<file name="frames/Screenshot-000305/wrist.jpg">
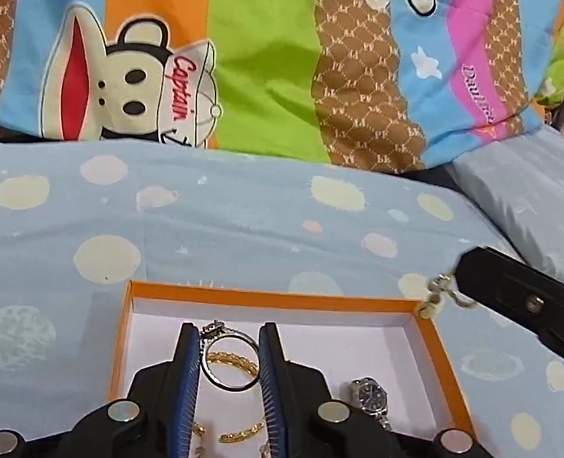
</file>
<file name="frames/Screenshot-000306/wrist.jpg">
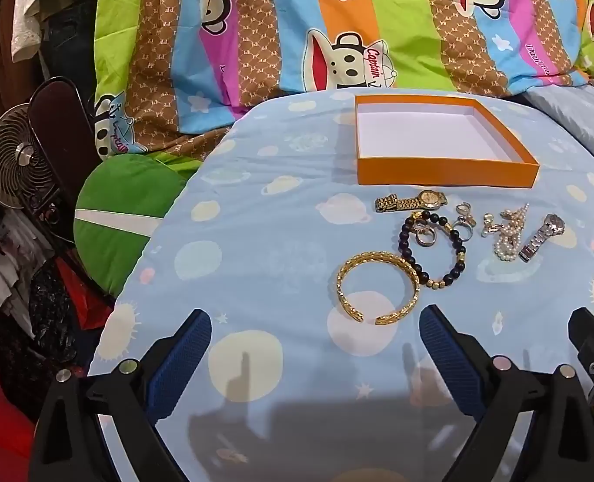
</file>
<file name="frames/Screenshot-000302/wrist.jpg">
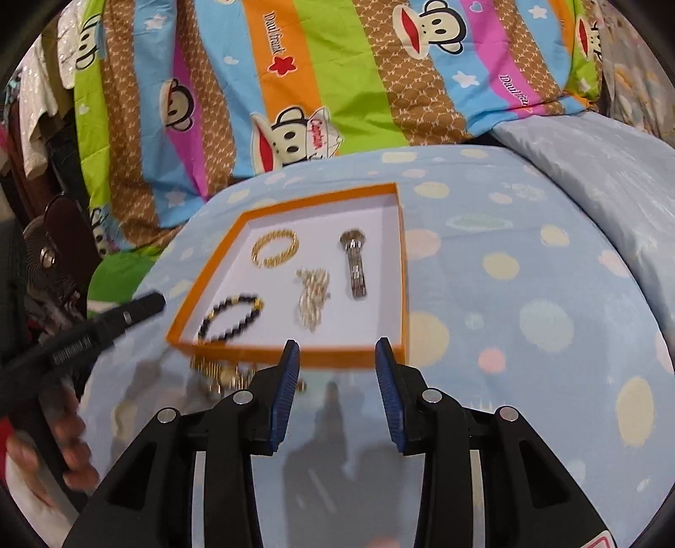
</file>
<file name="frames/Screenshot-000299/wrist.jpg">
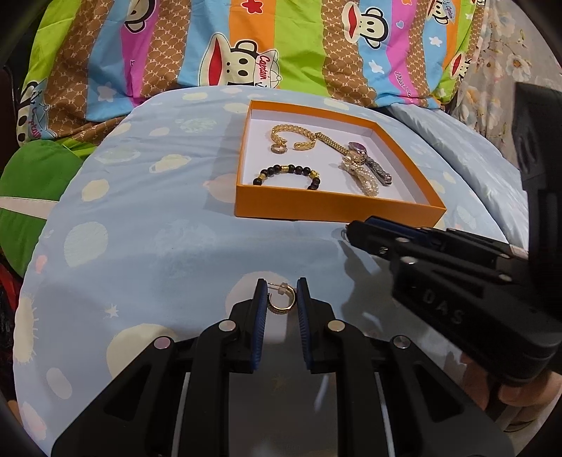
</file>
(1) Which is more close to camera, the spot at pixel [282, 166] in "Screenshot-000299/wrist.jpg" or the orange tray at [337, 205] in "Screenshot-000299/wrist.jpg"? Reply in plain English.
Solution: The orange tray at [337, 205] in "Screenshot-000299/wrist.jpg", by the look of it.
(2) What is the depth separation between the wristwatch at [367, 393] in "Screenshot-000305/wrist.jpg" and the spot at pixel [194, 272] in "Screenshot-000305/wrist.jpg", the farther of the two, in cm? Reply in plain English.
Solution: 4.9cm farther.
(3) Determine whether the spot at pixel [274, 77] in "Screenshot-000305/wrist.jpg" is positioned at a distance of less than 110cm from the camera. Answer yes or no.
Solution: Yes.
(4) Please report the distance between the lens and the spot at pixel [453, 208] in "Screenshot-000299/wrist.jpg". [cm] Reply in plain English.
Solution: Looks like 24.4cm.
